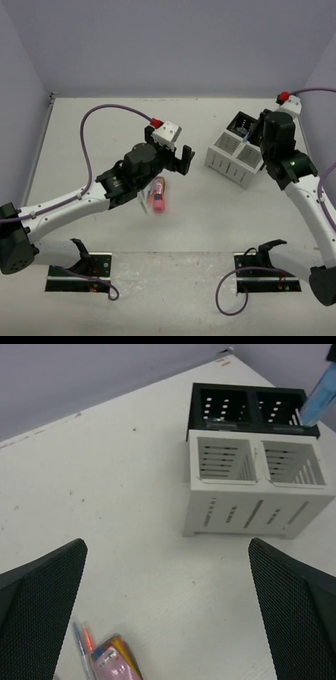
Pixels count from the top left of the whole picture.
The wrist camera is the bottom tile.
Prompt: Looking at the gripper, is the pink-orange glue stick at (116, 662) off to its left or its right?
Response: left

